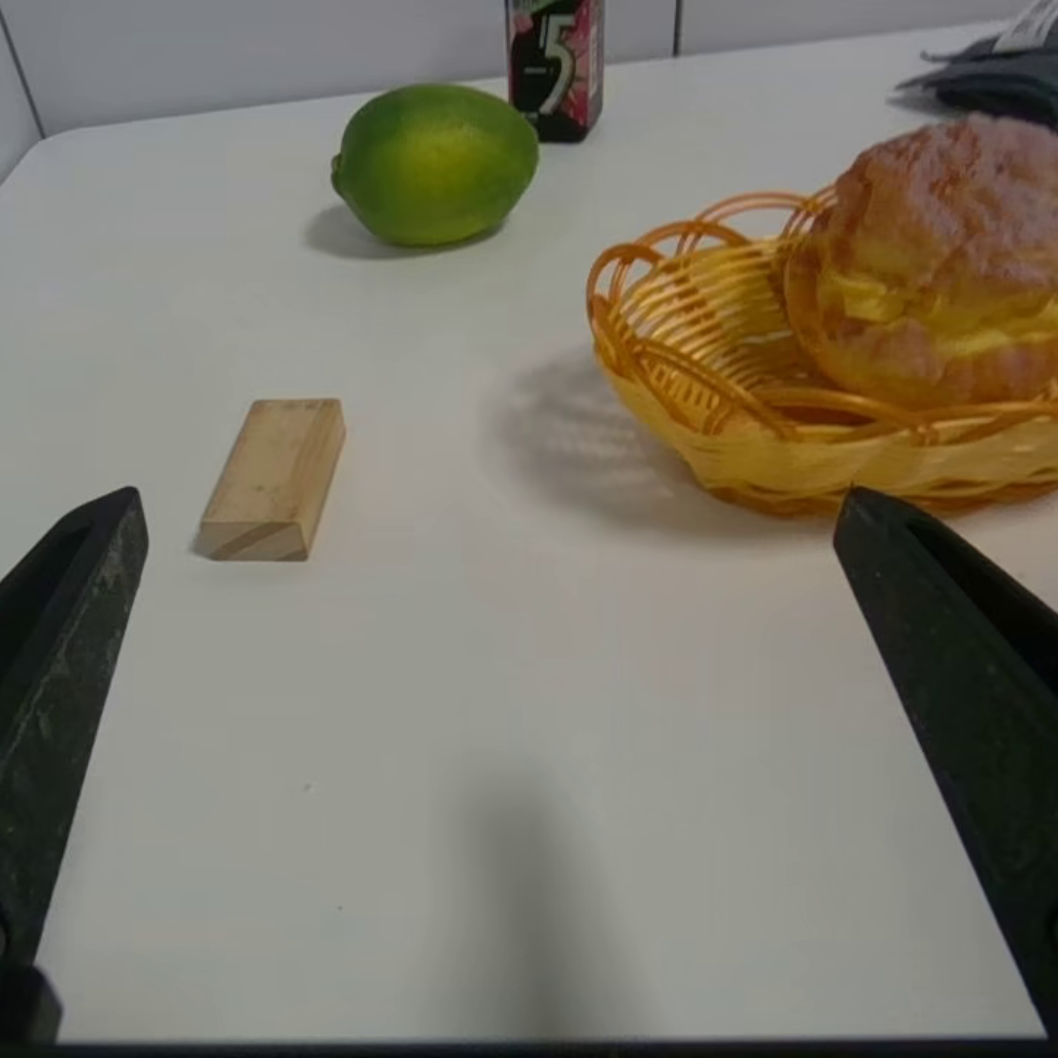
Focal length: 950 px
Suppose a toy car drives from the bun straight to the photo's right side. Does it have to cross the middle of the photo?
no
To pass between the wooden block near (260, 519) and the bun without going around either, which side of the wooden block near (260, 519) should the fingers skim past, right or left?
right
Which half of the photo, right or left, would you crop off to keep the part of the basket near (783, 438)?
left
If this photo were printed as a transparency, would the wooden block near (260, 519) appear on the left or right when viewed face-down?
right
